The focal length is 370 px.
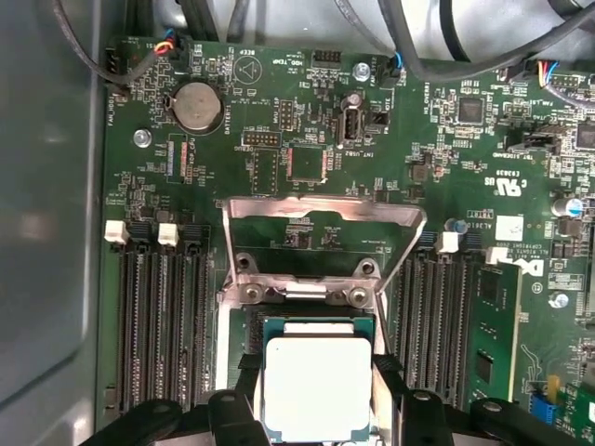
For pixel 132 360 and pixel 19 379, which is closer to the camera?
pixel 19 379

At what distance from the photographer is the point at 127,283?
161 millimetres

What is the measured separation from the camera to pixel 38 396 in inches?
5.02

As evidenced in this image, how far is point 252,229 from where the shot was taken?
166 millimetres

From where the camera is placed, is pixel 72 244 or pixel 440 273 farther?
pixel 440 273

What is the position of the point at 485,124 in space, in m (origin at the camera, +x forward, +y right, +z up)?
(0.171, 0.088, 0.049)

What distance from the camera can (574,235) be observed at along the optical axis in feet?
0.567

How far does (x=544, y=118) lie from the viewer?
6.79 inches

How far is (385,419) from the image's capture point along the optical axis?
118mm

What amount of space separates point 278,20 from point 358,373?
165mm

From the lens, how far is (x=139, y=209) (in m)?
0.163

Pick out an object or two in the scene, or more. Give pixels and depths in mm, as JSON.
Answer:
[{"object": "cpu", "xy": [316, 386], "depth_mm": 143}, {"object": "metal load plate", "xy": [325, 209], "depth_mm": 167}]

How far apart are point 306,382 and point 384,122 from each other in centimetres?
11.4

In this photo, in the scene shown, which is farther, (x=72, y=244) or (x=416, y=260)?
(x=416, y=260)

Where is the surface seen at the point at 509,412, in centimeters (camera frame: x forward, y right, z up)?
(9.8, 5.7, -5.0)

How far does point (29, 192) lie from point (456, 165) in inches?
6.73

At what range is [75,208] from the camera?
0.480ft

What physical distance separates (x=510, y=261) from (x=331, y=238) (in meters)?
0.087
